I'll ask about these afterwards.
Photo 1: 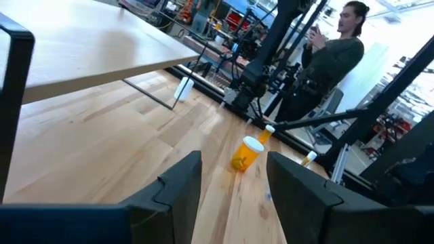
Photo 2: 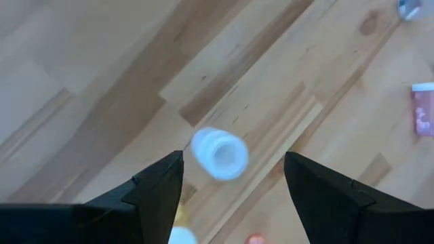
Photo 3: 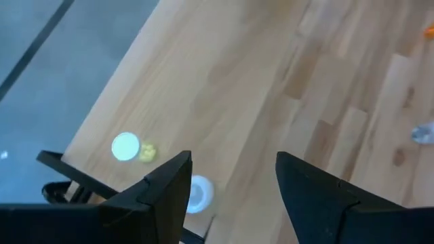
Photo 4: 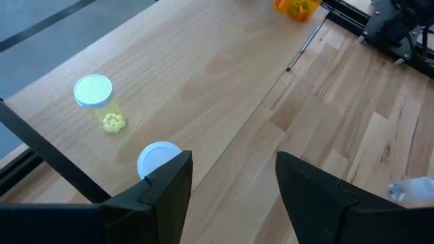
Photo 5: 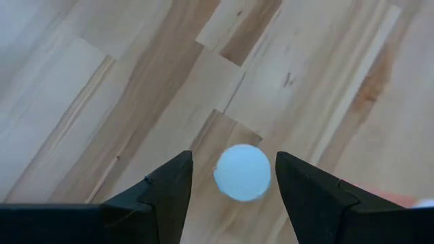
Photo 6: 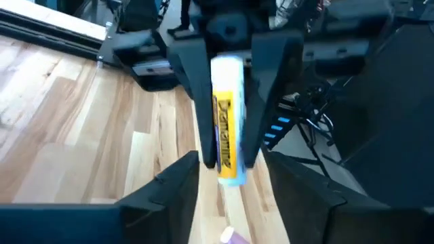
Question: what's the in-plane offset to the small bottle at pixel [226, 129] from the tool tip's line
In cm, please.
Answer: 0.6 cm to the left; 0.9 cm up

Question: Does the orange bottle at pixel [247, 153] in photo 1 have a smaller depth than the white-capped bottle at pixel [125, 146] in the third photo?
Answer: no

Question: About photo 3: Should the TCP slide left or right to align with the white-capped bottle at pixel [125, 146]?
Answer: left

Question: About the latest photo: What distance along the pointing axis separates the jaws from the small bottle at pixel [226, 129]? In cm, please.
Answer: 2.3 cm

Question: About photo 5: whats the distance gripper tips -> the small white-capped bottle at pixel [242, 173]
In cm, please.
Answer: 1.2 cm

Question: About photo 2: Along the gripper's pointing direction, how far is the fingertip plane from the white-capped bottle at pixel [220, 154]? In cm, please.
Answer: 3.3 cm

